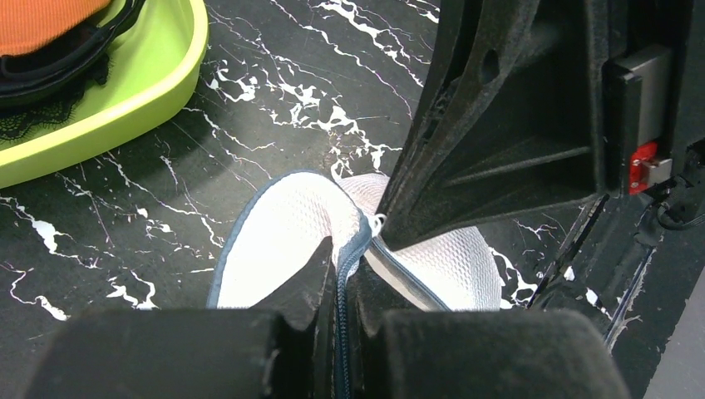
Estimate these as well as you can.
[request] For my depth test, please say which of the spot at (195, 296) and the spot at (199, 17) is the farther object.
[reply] spot at (195, 296)
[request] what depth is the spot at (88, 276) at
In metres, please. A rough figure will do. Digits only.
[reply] 0.27
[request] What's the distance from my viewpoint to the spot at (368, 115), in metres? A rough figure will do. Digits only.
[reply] 0.33
